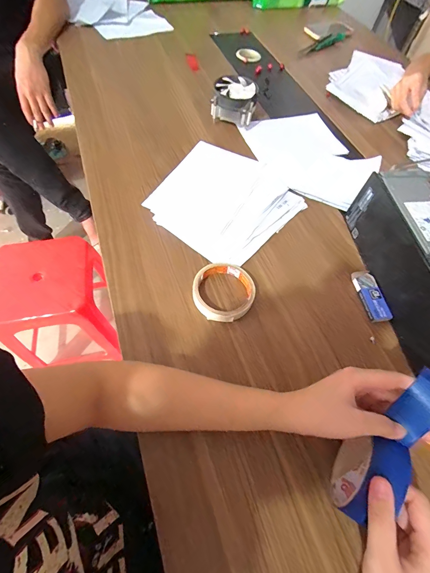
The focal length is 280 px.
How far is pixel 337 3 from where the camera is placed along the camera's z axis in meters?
1.05

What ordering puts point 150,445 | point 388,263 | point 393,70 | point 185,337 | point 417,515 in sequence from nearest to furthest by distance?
point 417,515 → point 150,445 → point 185,337 → point 388,263 → point 393,70

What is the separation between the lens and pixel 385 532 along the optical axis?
0.22 m

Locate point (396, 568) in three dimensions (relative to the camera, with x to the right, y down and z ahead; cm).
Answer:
(13.7, 21.2, 21.1)

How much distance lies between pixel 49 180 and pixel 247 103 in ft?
2.50

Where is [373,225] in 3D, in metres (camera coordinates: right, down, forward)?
(0.253, -0.097, 0.447)

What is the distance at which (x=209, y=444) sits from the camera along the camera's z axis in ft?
1.06

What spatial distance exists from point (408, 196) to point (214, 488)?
0.46m

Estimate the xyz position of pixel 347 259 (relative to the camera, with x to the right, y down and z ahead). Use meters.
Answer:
(0.219, -0.044, 0.463)

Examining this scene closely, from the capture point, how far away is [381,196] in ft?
1.39

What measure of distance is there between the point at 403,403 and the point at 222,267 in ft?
0.88

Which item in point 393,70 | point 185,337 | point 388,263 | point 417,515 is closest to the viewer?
point 417,515

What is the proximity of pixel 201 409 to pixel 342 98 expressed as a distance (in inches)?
30.84

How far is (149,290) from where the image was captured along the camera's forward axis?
1.364 feet

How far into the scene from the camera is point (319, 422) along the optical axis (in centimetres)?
27.1

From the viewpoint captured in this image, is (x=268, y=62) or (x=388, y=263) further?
(x=268, y=62)

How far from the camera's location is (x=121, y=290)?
412 millimetres

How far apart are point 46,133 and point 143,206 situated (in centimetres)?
161.3

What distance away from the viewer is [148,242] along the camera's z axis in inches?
18.16

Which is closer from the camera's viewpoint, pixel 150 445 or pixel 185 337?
pixel 150 445

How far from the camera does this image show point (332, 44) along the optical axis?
0.87m

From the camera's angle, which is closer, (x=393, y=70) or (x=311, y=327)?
(x=311, y=327)

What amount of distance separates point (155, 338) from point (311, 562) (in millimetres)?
283
